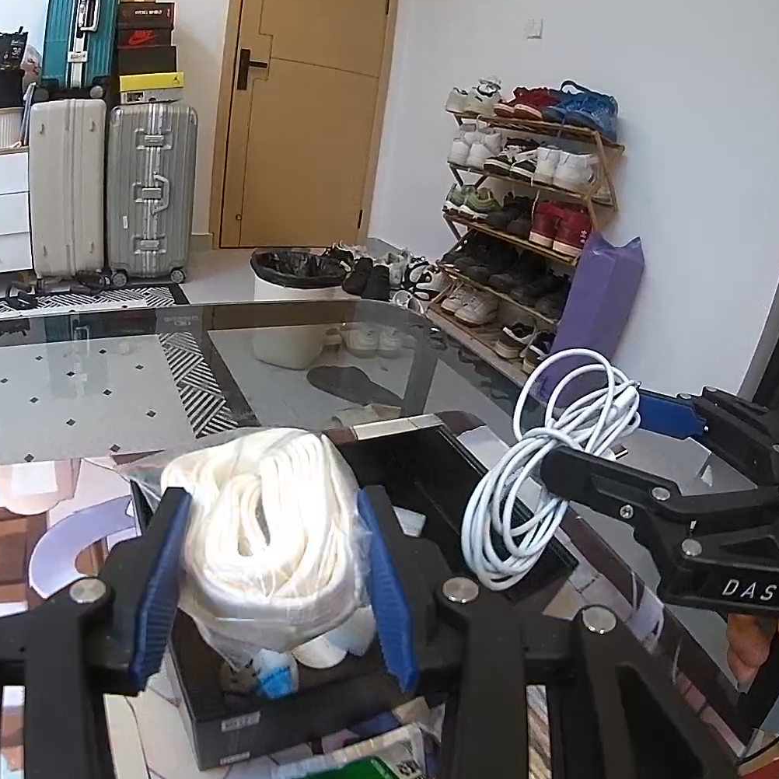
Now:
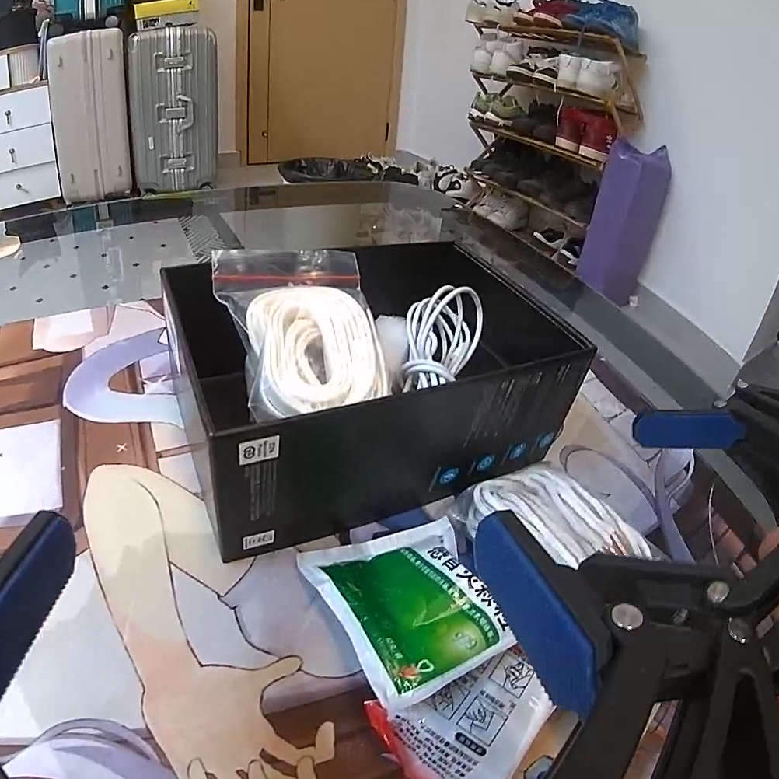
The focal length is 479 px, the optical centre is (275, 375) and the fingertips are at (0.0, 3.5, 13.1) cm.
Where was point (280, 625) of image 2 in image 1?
out of view
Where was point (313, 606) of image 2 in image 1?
out of view
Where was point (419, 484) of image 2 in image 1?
[388, 690]
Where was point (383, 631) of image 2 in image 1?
out of view
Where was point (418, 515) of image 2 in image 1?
[388, 720]
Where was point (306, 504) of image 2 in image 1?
[281, 727]
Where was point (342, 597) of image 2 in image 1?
out of view
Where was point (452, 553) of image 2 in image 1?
[420, 765]
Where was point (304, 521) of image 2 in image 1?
[278, 740]
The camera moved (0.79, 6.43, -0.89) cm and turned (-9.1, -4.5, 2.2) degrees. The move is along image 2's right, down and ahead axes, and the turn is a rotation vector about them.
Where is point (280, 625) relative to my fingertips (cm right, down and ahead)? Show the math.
Same point in image 1: out of view, so can't triangulate
Estimated depth ≈ 16.0 cm
Right of the camera ≈ 0.2 cm
Down from the camera ≈ 9.2 cm
From the fingertips = (right, down, depth) - fingertips = (0.2, 9.2, 16.0) - (0.0, 3.5, 13.1) = (0.2, 5.7, 2.9) cm
If I closed now, would that point be between the fingertips? no
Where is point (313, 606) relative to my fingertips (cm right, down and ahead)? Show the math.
Same point in image 1: out of view, so can't triangulate
Estimated depth ≈ 16.7 cm
Right of the camera ≈ 1.4 cm
Down from the camera ≈ 8.8 cm
From the fingertips = (right, down, depth) - fingertips = (1.4, 8.8, 16.7) - (0.0, 3.5, 13.1) = (1.4, 5.3, 3.6) cm
If I closed now, would that point be between the fingertips? no
